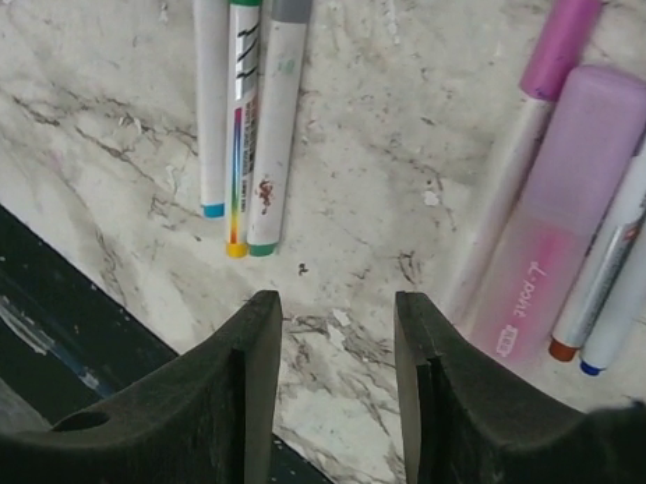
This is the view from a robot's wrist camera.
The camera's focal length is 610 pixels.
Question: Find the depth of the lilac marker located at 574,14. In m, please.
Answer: 0.163 m

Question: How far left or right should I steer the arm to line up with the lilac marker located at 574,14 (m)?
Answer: 0.064 m right

